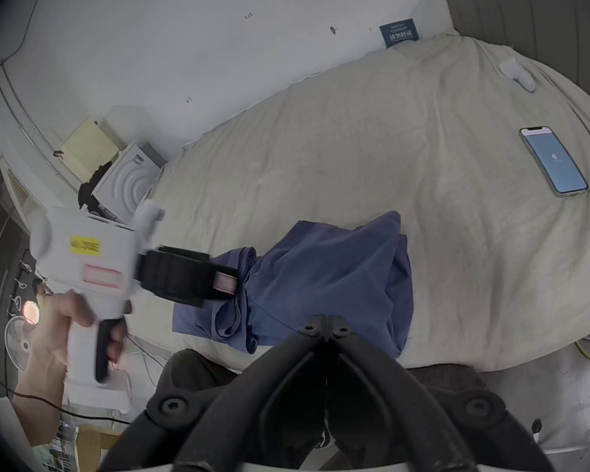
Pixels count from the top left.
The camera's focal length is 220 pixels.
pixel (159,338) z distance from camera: 482 millimetres
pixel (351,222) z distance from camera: 310 millimetres
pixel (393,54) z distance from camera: 600 millimetres
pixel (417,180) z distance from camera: 280 millimetres
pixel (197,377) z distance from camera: 341 millimetres
